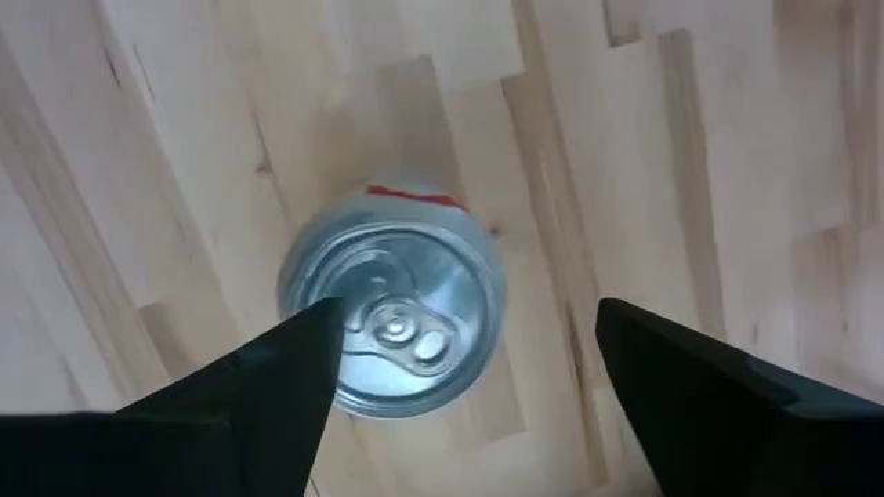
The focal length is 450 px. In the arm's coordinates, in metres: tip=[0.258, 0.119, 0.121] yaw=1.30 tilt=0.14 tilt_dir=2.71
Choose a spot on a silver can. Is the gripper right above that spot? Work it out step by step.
Silver can: pixel (394, 320)
Where the gripper would land: (479, 311)
Offset right in the picture ~ -0.022 m
Offset up in the picture ~ -0.001 m
Picture right, in the arm's axes = (cos(yaw), sin(yaw)) = (cos(1.30), sin(1.30)) = (0.267, 0.964)
Picture up, in the arm's axes = (-sin(yaw), cos(yaw)) = (-0.964, 0.267)
Move = offset right * picture right + offset up * picture up = -0.022 * (0.267, 0.964) + (-0.001) * (-0.964, 0.267) = (-0.005, -0.021) m
Target = tip + move = (0.258, 0.119) + (-0.005, -0.021) = (0.253, 0.098) m
Distance to move = sqrt((-0.005)**2 + (-0.021)**2) = 0.022 m
Lined up (within 0.02 m)? 0.022 >= 0.02, so no
